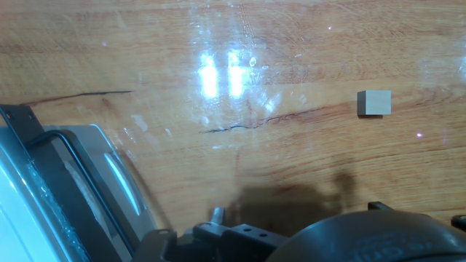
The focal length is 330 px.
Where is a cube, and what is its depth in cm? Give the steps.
Location: (373, 103)
Opposite edges: (374, 90), (374, 115)
Span in the image = 115 - 90 = 25 px
True span ~ 3.0 cm
Distance = focal length * true span / span in the image = 330 * 3.0 / 25 = 39.6 cm
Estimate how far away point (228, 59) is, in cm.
42.4
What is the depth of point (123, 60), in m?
0.425
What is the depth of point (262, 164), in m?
0.429
